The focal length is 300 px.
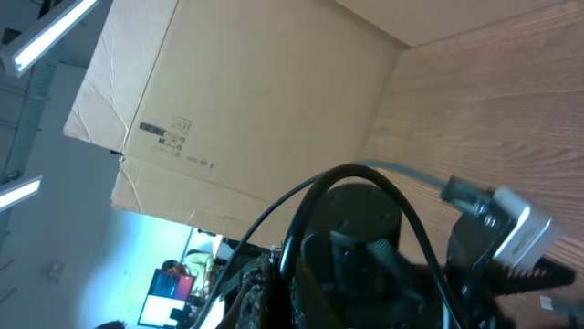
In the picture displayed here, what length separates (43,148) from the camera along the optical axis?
3519mm

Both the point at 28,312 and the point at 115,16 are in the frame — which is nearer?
the point at 115,16

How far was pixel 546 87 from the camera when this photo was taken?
0.484 m

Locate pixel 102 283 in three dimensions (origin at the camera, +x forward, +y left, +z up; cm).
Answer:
(391.5, 249.3, -161.2)

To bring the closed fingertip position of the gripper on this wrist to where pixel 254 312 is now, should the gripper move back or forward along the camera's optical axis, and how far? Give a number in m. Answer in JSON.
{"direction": "back", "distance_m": 0.035}

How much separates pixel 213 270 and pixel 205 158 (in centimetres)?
312.6

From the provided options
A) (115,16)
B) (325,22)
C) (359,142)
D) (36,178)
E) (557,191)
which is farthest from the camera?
(36,178)

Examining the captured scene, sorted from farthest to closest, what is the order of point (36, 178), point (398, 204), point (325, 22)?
point (36, 178) → point (325, 22) → point (398, 204)

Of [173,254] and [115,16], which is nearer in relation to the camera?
[115,16]

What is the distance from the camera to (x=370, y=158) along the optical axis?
3.003ft

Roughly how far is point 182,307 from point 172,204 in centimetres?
220.2

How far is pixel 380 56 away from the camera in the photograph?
37.44 inches

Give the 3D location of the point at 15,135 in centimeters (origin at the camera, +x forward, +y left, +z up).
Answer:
(317.9, 296.4, 29.3)

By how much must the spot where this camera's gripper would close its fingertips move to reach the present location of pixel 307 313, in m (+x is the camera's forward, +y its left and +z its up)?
(-0.035, -0.004, 0.005)

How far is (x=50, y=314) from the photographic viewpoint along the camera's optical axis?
3.823 metres

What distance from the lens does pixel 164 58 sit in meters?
0.813

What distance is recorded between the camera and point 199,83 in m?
0.842

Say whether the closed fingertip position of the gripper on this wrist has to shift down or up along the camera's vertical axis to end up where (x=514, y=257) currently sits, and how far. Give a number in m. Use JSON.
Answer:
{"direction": "down", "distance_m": 0.025}

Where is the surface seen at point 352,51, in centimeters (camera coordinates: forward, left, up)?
(92.7, -19.8, 34.8)

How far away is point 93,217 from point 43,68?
1843mm

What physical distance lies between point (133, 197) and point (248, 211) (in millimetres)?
335

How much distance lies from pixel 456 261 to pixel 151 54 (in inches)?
33.53

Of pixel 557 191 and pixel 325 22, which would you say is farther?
pixel 325 22

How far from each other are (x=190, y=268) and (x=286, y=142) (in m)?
3.221

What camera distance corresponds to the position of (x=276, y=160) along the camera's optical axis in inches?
36.47

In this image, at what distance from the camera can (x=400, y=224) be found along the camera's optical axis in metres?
0.189

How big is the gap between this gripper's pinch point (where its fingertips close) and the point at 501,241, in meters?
0.169
